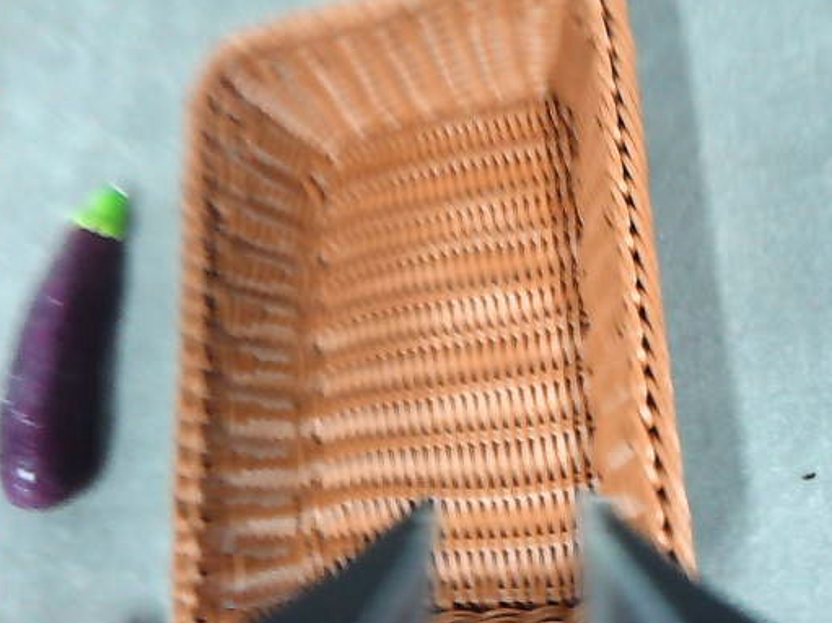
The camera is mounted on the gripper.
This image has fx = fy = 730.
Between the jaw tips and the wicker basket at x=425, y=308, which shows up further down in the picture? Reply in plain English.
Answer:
The jaw tips are further down in the picture.
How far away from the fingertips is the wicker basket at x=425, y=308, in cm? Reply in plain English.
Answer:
I estimate 21.3 centimetres.
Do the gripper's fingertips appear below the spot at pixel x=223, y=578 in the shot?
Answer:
No.
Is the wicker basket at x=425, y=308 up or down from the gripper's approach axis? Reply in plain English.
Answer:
It's down.
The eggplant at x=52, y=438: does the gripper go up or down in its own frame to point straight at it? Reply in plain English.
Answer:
Move down.
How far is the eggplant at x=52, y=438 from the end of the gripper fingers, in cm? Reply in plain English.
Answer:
30.3 centimetres.
